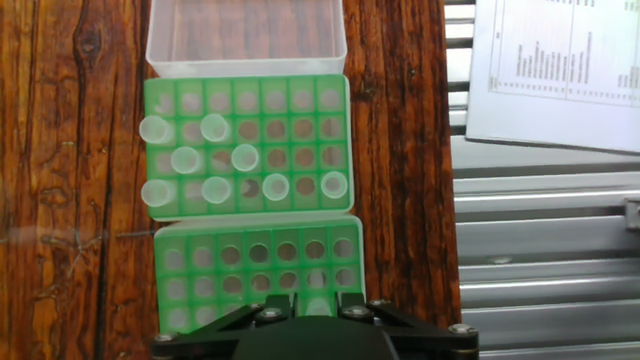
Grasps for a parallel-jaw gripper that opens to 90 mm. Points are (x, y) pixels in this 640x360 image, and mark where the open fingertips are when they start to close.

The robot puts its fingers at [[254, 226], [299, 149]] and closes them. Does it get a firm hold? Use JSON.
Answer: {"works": true}

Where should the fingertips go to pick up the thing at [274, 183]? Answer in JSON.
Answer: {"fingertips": [[263, 216], [290, 158]]}

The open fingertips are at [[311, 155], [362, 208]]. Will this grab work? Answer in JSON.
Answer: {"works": true}

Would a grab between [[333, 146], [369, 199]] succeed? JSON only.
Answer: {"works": false, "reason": "slips"}

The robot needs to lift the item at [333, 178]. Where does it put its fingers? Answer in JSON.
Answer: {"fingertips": [[315, 158], [350, 211]]}

